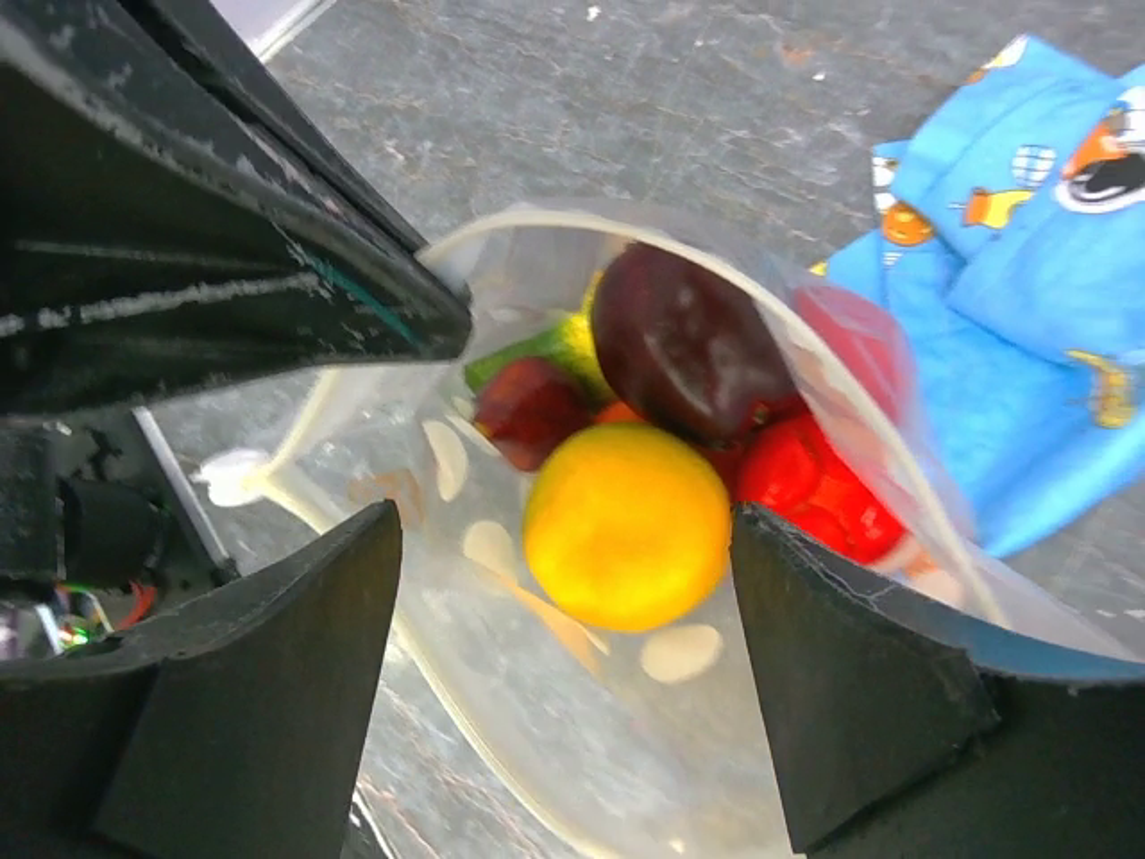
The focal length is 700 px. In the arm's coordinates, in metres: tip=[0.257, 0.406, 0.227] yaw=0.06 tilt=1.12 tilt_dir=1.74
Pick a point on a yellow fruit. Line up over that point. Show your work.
Yellow fruit: pixel (627, 525)
Spot straight below the gripper: (625, 540)
Gap right in the picture ≈ 0.000 m
Gap up in the picture ≈ 0.005 m
Picture right, in the arm's axes = (cos(yaw), sin(yaw)) = (cos(0.06), sin(0.06)) = (0.998, 0.060)
Picture up, in the arm's axes = (-sin(yaw), cos(yaw)) = (-0.060, 0.998)
Move = gap right × picture right + gap up × picture up = 0.000 × (0.998, 0.060) + 0.005 × (-0.060, 0.998) = (0.000, 0.005) m
New position = tip + move = (0.257, 0.406) + (0.000, 0.005) = (0.257, 0.411) m
Distance to move = √(0.000² + 0.005²) = 0.005 m
Already lined up (within 0.02 m)? 0.005 < 0.02, so yes
